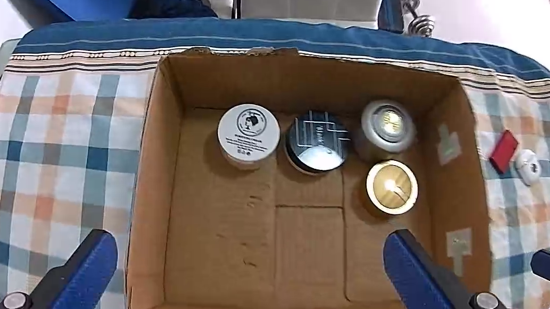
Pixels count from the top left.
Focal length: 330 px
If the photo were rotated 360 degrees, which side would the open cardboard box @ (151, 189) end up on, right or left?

left

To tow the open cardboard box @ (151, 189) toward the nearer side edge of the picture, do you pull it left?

yes

